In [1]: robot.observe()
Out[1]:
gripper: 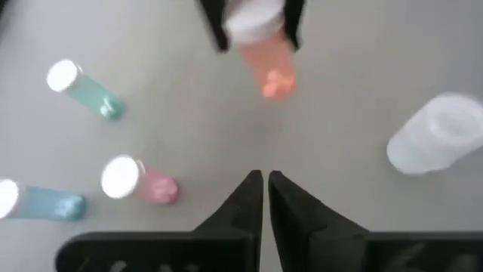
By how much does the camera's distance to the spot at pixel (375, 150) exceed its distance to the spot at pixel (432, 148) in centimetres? 5.7
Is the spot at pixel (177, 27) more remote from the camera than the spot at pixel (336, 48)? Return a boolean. true
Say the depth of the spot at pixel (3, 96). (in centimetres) 30.4
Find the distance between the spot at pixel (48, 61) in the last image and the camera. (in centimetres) 30.8
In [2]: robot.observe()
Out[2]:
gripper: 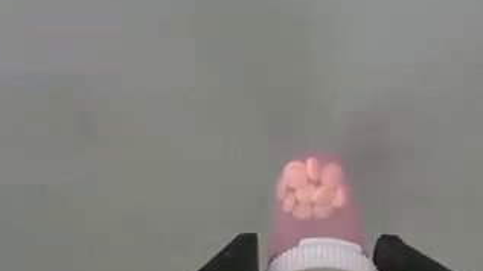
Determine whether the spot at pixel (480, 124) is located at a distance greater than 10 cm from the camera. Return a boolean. true
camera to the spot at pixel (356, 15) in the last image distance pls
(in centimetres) 15.9
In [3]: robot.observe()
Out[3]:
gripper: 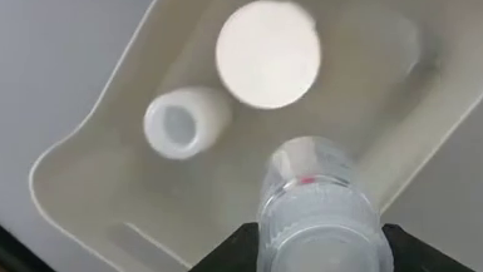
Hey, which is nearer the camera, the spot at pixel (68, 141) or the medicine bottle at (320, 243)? medicine bottle at (320, 243)
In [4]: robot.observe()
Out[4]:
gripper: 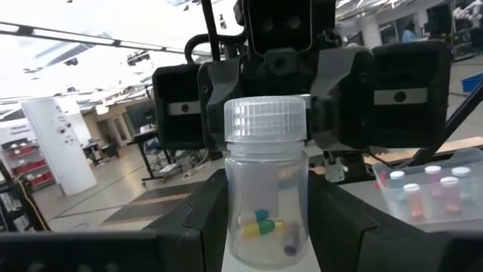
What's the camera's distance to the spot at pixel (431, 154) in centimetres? 58.5
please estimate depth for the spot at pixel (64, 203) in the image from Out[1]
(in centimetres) 20.5
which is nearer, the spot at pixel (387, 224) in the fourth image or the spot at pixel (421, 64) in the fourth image spot at pixel (387, 224) in the fourth image
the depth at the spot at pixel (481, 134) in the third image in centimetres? 23.0
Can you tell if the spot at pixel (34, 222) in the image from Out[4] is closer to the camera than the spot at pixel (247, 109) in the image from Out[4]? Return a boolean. false
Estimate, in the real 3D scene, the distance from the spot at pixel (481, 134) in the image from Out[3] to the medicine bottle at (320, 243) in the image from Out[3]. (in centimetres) 18.6
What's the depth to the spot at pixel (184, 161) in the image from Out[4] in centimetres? 464.8
